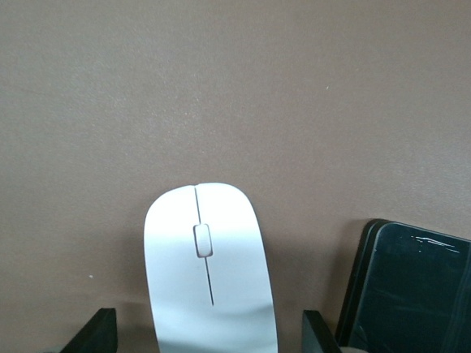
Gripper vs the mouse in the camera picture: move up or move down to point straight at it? up
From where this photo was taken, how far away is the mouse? 14.8 cm
